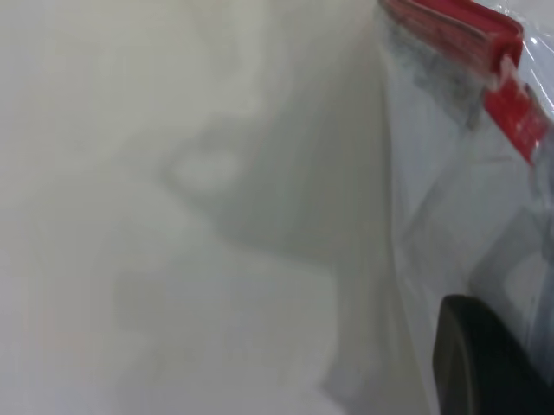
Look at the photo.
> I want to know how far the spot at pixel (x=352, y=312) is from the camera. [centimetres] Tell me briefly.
The camera is separated from the spot at pixel (x=352, y=312) by 26.1 cm.
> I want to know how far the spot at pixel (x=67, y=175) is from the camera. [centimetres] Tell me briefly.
The camera is separated from the spot at pixel (x=67, y=175) by 30.5 cm.
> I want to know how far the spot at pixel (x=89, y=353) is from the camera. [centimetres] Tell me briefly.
The camera is separated from the spot at pixel (x=89, y=353) by 26.0 cm.
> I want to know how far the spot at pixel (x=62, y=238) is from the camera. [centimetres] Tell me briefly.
The camera is separated from the spot at pixel (x=62, y=238) by 28.8 cm.
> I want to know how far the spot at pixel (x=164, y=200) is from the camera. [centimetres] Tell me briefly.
The camera is separated from the spot at pixel (x=164, y=200) by 29.4 cm.
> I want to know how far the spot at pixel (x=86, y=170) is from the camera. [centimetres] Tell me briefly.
The camera is separated from the spot at pixel (x=86, y=170) by 30.6 cm.
